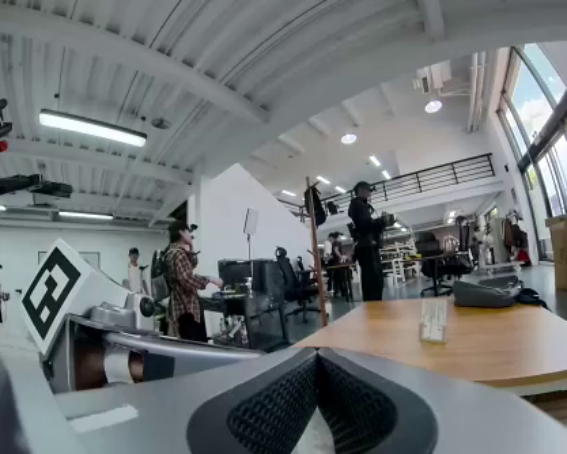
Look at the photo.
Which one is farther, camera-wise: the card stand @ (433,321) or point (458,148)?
point (458,148)
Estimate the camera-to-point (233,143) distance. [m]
2.68
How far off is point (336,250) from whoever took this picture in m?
4.20
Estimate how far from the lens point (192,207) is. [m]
3.55
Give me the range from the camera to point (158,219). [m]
4.60
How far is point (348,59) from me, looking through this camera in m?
1.57
